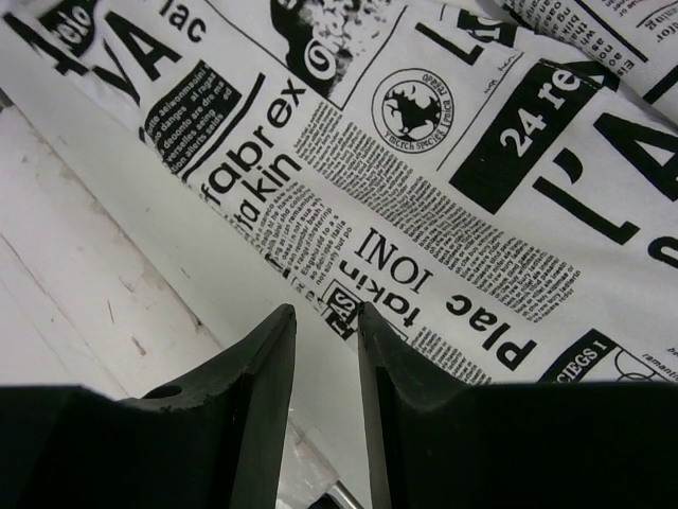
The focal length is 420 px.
Checking: how far is the printed cloth near (x=424, y=191) from my camera right now? (in centimetres) Answer in a sentence.
The range from the camera to the printed cloth near (x=424, y=191) is 24.6 cm.
does the tool need to go right to center on the printed cloth near (x=424, y=191)
Write 1 for yes and 0 for no.
1
